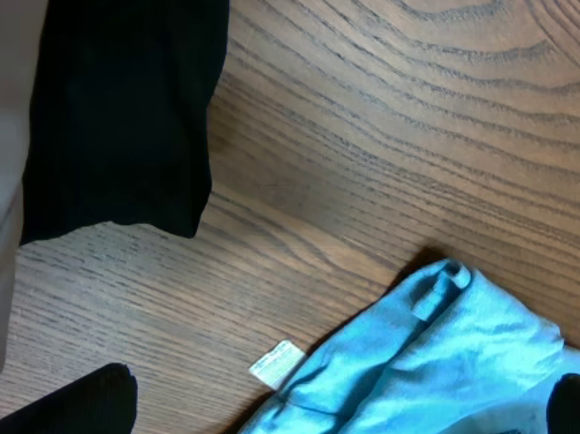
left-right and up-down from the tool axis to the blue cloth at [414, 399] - 35 mm right, 97 mm down
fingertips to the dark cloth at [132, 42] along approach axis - 40 mm
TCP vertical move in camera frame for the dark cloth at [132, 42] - Up
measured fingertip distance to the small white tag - 137 mm
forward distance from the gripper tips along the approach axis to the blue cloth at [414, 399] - 88 mm
